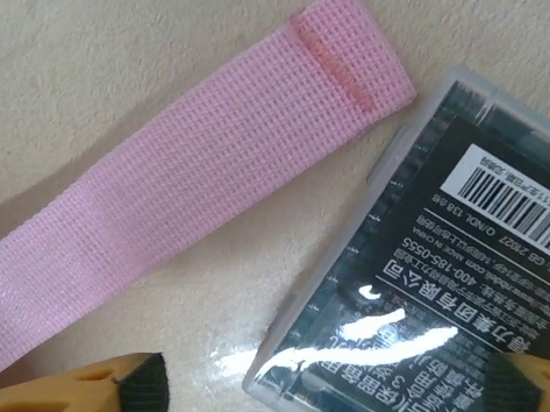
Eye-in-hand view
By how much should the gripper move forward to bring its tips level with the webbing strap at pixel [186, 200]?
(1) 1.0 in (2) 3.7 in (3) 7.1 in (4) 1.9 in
(1)
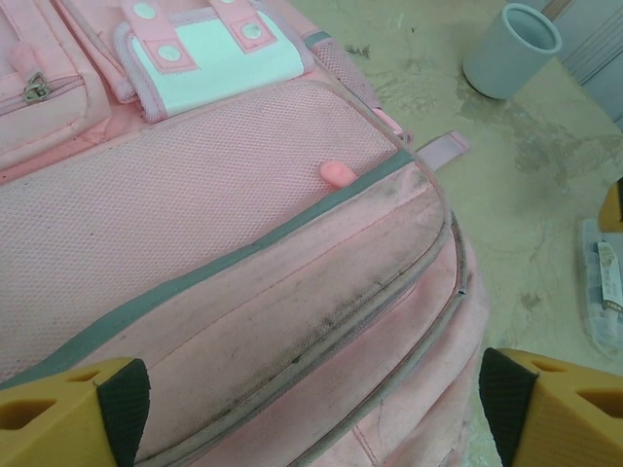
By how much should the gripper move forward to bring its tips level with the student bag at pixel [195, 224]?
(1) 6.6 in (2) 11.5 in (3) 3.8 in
(3)
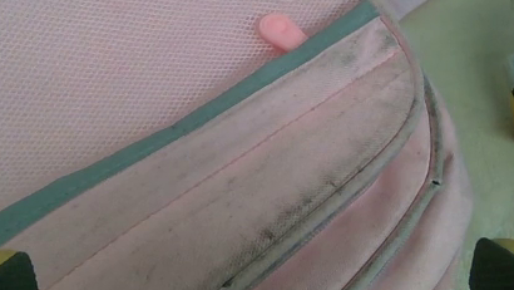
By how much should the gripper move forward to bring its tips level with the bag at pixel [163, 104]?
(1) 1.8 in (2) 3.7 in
(2)
